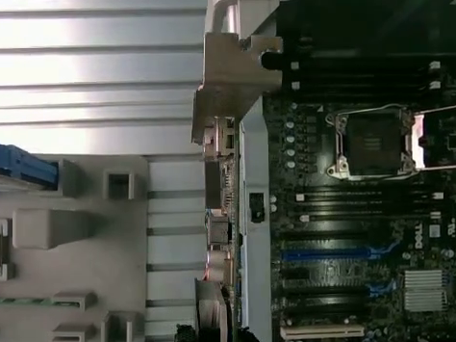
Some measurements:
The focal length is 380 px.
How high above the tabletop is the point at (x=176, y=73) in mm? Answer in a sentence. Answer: It's 0 mm up.
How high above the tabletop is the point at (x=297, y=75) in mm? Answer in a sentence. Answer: Its height is 24 mm.
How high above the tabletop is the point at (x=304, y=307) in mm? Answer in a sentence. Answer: Its height is 17 mm.
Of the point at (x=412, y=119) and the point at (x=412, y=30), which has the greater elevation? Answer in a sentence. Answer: It's the point at (x=412, y=30).
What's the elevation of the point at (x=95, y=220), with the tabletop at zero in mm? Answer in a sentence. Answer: Its height is 0 mm.
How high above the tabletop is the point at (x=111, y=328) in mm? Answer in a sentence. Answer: Its height is 28 mm.
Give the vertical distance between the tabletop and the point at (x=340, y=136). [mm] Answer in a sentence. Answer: It's 20 mm up.
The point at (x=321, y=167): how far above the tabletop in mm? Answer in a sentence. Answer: It's 18 mm up.
